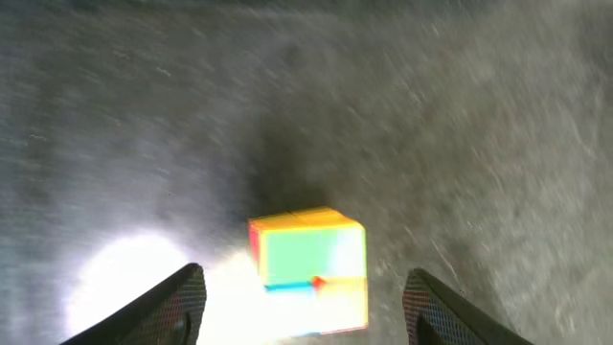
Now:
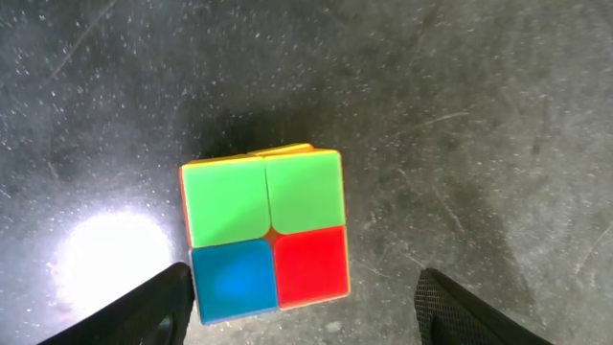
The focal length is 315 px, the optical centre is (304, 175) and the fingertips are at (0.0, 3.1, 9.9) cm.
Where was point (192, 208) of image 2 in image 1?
[267, 258]
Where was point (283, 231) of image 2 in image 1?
[323, 276]
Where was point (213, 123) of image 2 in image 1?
[267, 191]
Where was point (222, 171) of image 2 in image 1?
[288, 234]
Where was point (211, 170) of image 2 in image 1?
[281, 233]
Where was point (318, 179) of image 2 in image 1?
[347, 241]
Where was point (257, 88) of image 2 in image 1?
[301, 167]
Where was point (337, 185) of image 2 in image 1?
[362, 248]
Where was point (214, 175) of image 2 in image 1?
[283, 237]
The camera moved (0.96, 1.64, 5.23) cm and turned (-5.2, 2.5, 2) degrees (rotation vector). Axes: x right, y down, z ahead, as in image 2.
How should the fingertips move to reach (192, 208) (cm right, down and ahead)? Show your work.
Same point in image 1: (267, 258)
Lens distortion: small
Without the rotation = (267, 258) rotated by (5.2, -2.5, -2) degrees = (256, 230)
Shift in x = 256 - 192 = 64 px
Pixels from centre = 256 - 304 = -48 px
Depth = (focal length * move right - pixels from centre * move ahead) / shift = (315 * 0.96 - (-48) * 5.23) / 64 = (302.4 - (-251.04)) / 64 = 553.44 / 64 = 8.6 cm
Right of the camera = (x - centre x) * depth / focal length = (192 - 304) * 8.6 / 315 = -3.1 cm
Down from the camera = (y - centre y) * depth / focal length = (208 - 175) * 8.6 / 315 = 0.9 cm
From the fingertips = (right, down, depth) - fingertips = (-3.1, 0.9, 8.6) - (0.0, 3.1, 9.9) = (-3.1, -2.2, -1.3) cm
Between the fingers? no
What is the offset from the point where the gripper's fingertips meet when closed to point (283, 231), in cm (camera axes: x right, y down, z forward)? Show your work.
Same point in image 1: (323, 276)
Lens distortion: small
Without the rotation = (323, 276) rotated by (5.2, -2.5, -2) degrees = (312, 245)
Shift in x = 312 - 283 = 29 px
Pixels from centre = 312 - 304 = 8 px
Depth = (focal length * move right - pixels from centre * move ahead) / shift = (315 * 0.96 - 8 * 5.23) / 29 = (302.4 - 41.84) / 29 = 260.56 / 29 = 9.0 cm
Right of the camera = (x - centre x) * depth / focal length = (283 - 304) * 9.0 / 315 = -0.6 cm
Down from the camera = (y - centre y) * depth / focal length = (231 - 175) * 9.0 / 315 = 1.6 cm
From the fingertips = (right, down, depth) - fingertips = (-0.6, 1.6, 9.0) - (0.0, 3.1, 9.9) = (-0.6, -1.5, -0.9) cm
Between the fingers? maybe
